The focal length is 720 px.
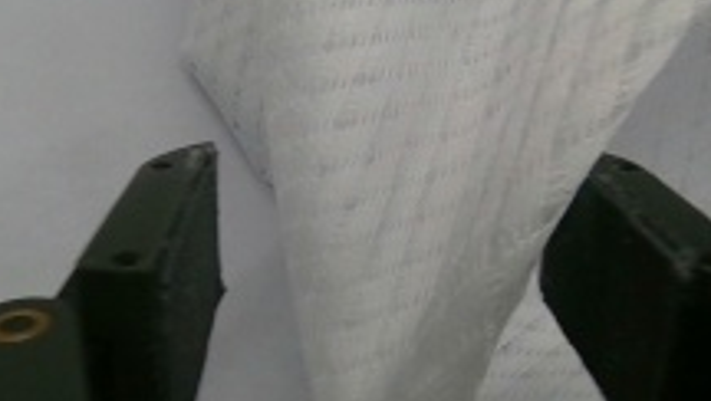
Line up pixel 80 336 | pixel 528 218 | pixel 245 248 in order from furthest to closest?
pixel 245 248 → pixel 528 218 → pixel 80 336

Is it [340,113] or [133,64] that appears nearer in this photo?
[340,113]

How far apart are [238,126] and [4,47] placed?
5.4 cm

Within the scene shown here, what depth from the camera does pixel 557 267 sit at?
10.2 centimetres

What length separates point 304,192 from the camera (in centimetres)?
10.1

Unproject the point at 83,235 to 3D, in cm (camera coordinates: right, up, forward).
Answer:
(-5.3, -0.7, 13.7)

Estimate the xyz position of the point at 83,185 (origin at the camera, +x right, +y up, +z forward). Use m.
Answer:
(-0.055, 0.003, 0.141)

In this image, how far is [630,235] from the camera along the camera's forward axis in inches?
3.23

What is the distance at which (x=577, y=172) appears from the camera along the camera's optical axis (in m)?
0.09

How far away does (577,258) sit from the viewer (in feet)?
0.32

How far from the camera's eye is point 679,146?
165 mm

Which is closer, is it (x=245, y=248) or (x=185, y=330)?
(x=185, y=330)

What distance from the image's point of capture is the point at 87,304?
7.2 cm

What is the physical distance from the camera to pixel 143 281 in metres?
0.07

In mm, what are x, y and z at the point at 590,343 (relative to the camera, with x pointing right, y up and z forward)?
(30, -18, 93)

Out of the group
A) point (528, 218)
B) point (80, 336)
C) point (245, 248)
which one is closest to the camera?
point (80, 336)

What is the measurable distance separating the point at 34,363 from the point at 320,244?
0.04 meters

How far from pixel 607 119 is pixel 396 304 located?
37 mm

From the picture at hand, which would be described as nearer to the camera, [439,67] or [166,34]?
[439,67]

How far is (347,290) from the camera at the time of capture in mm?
98

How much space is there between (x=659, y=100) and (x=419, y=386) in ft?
0.34
